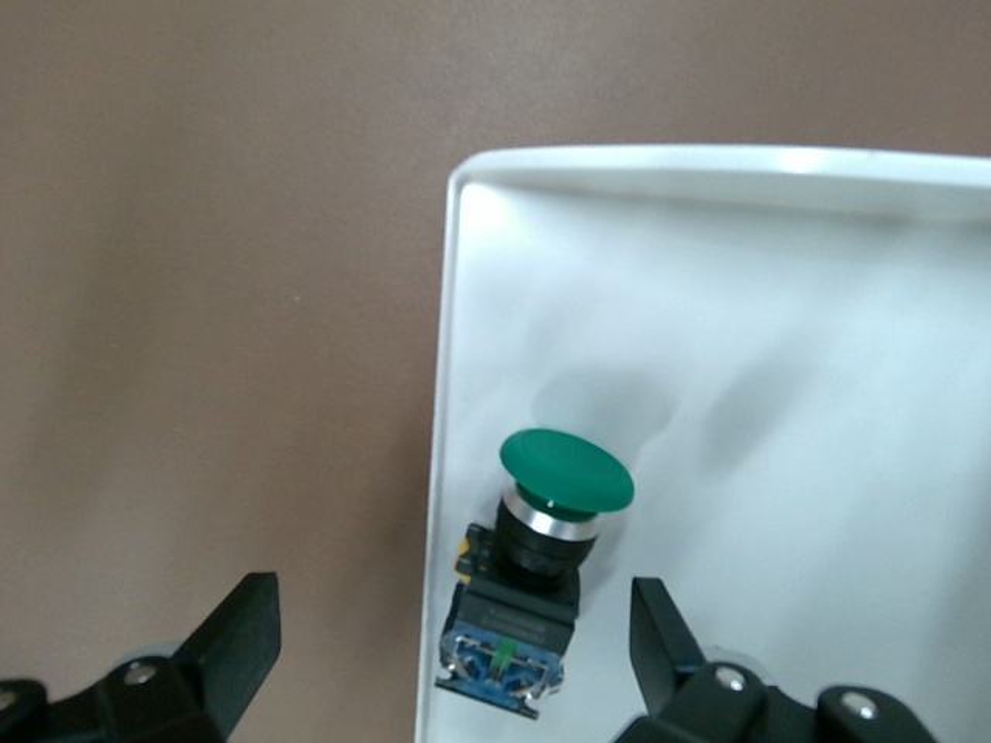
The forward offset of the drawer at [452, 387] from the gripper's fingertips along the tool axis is 2.1 cm.
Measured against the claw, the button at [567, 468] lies right.
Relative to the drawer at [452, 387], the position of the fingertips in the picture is lower.
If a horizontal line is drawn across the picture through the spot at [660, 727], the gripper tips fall above it.
